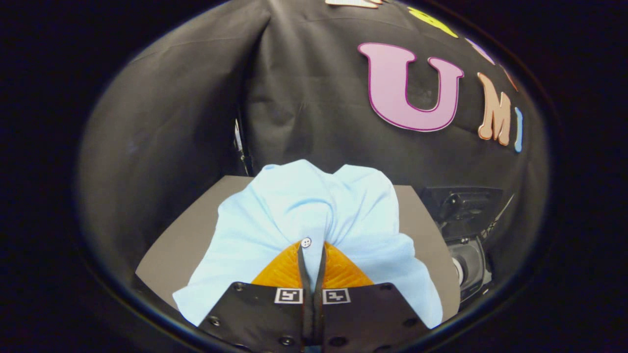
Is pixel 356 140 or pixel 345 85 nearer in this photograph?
pixel 345 85

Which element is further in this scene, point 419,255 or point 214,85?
point 214,85

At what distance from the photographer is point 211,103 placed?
0.672 feet

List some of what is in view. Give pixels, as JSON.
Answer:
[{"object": "light blue shirt", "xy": [304, 206]}]

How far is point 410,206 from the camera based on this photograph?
0.213 m

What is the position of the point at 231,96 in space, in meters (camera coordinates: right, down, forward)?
(-0.180, -0.205, 0.253)

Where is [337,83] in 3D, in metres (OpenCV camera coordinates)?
(0.048, -0.282, 0.324)

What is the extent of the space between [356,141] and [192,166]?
0.390 metres

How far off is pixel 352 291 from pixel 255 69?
17.68 inches

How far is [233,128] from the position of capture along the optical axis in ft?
1.044

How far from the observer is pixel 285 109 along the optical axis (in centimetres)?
35.0

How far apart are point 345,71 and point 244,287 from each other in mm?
458

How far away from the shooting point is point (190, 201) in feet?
0.717

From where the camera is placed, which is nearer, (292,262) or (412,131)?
(292,262)

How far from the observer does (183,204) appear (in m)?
0.200

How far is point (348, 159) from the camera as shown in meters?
0.449

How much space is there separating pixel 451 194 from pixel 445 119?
0.247 metres

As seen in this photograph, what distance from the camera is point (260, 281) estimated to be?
76mm
